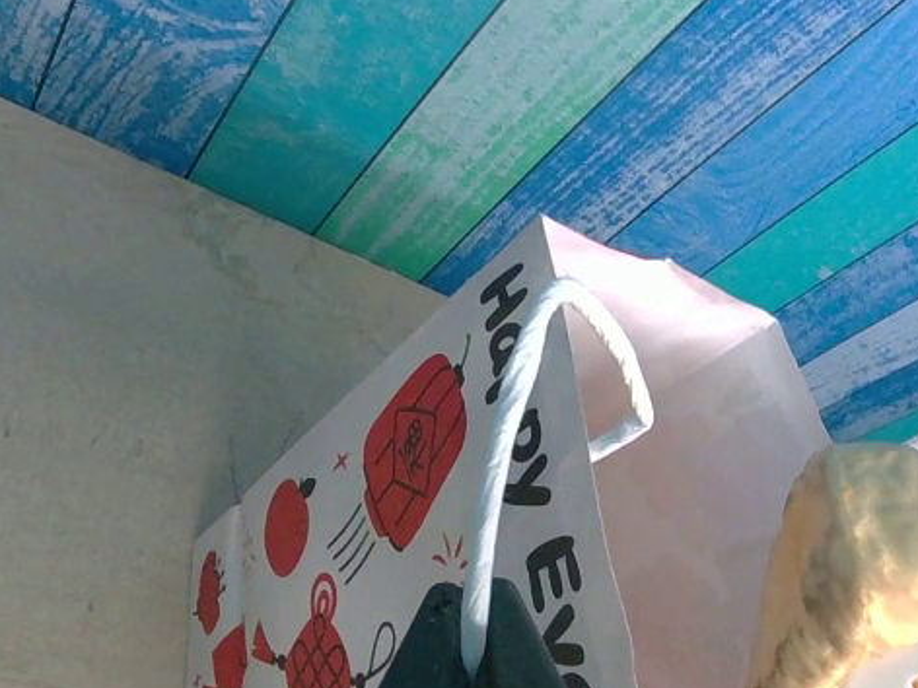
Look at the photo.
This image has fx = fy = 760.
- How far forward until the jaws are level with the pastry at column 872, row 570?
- 4.1 cm
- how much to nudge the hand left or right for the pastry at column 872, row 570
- right 7.7 cm
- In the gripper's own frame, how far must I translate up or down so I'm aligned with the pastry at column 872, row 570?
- down 2.9 cm
